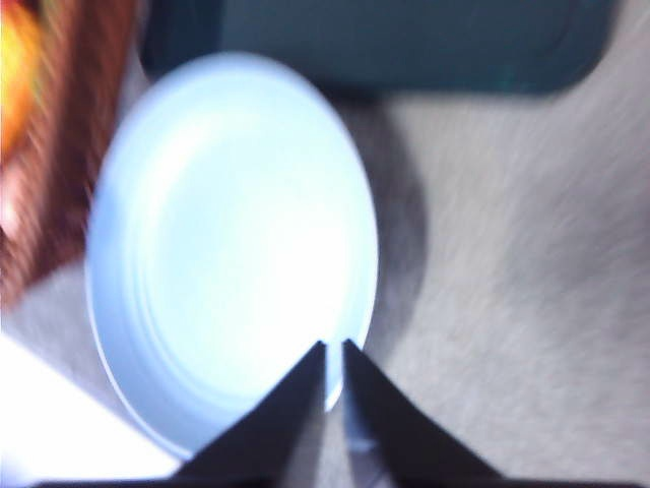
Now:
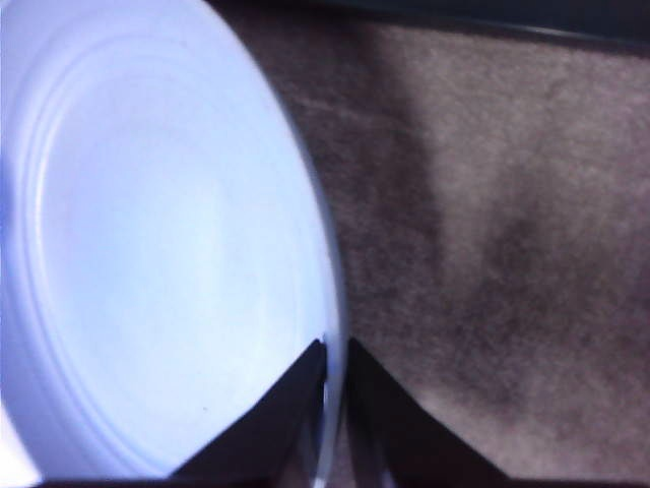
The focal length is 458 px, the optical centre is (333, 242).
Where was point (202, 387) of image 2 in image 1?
[264, 329]
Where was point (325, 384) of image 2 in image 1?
on the gripper
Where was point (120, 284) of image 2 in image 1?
[205, 269]
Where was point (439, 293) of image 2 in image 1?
[416, 235]
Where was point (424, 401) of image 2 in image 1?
[411, 304]
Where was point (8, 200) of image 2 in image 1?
[122, 223]
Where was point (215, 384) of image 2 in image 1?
[274, 324]
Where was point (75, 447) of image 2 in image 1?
[162, 398]
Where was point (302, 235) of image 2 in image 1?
[333, 212]
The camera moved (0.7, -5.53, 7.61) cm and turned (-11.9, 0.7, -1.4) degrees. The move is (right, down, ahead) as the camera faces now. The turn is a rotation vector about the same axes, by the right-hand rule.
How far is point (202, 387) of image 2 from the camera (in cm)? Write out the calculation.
In image 1: (264, 329)
Lens distortion: small
Without the rotation = (264, 329) rotated by (11.9, -0.7, 1.4) degrees = (259, 231)
Shift in y = 231 - 387 = -156 px
Pixels from centre = 231 - 242 = -11 px
Depth = (focal length · move down - pixels from centre · move ahead) / shift = (458 · (-5.53) - (-11) · 7.61) / (-156) = (-2532.74 - (-83.71)) / (-156) = -2449.03 / (-156) = 15.7 cm
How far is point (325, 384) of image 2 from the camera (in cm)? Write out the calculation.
In image 1: it moves with the camera, so can't triangulate
Depth ≈ 10.5 cm
